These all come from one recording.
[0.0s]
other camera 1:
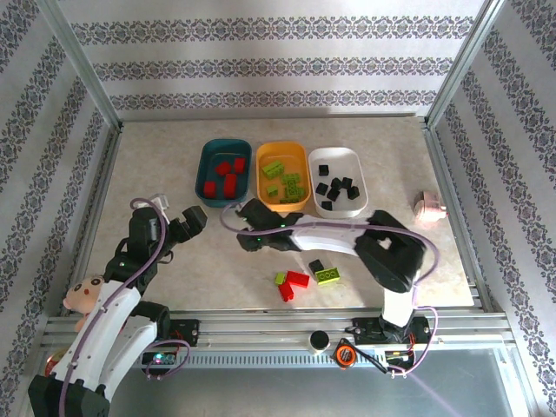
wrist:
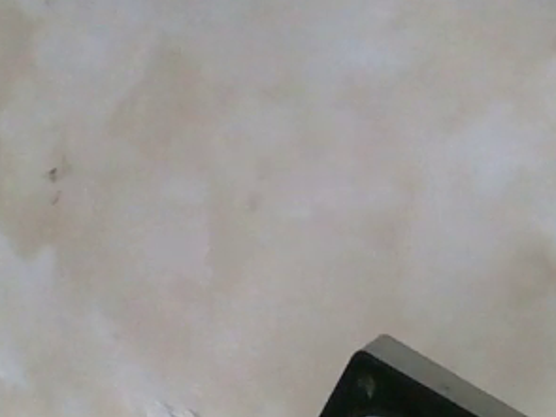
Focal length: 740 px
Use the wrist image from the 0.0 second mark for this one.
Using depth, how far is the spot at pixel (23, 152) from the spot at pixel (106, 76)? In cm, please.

2.4 cm

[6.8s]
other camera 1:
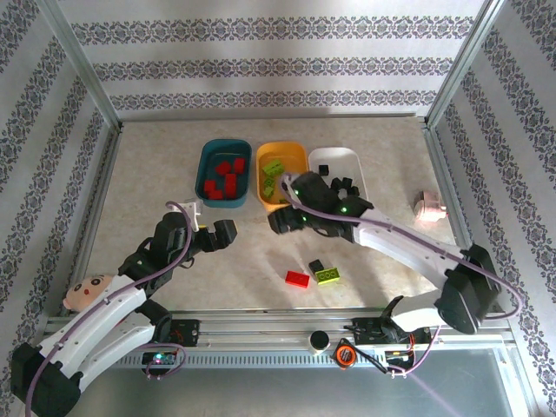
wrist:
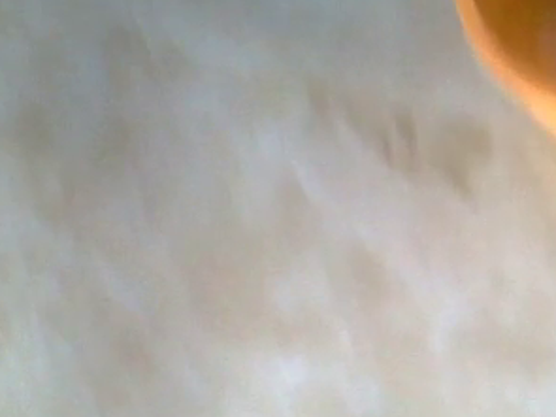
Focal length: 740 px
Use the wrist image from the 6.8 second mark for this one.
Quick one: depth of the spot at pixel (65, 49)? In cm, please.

33.9 cm

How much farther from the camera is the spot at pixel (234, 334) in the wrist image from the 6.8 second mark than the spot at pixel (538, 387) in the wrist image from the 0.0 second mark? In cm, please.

15.4 cm

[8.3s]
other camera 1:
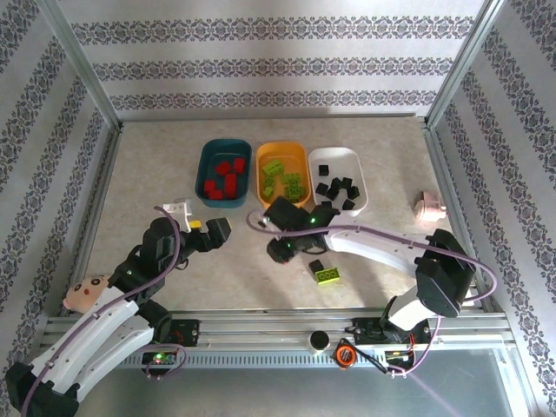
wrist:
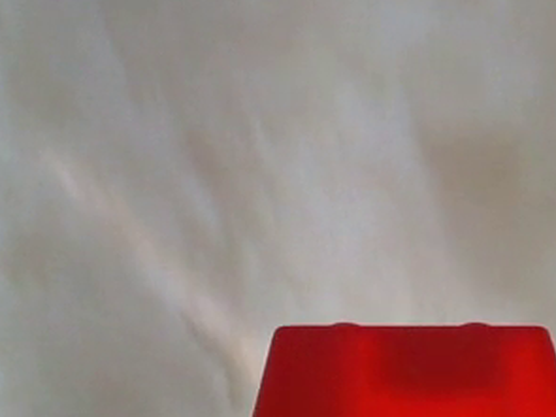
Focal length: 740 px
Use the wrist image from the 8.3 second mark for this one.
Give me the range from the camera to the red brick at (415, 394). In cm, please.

7.0 cm

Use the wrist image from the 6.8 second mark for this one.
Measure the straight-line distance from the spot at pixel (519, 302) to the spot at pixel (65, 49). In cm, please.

22.2 cm

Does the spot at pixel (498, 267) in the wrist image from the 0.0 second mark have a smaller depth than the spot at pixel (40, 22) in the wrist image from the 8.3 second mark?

yes

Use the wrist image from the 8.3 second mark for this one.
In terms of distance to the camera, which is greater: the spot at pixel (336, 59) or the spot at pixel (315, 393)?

the spot at pixel (336, 59)

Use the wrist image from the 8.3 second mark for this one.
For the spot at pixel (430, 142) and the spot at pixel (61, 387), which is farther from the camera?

the spot at pixel (61, 387)

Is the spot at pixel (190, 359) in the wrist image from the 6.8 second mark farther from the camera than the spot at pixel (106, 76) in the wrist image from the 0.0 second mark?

yes

